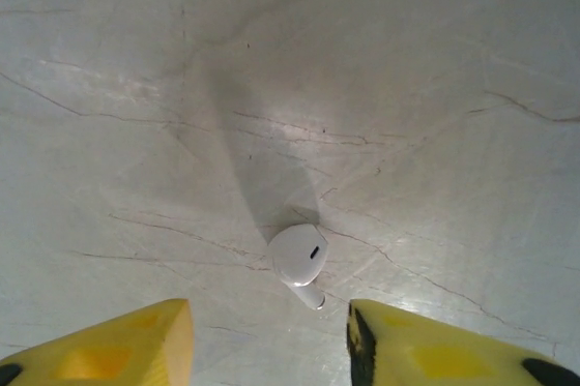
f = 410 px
Width-wise, the white earbud comes in at 1.3 cm.
The camera is separated from the white earbud by 10.5 cm.
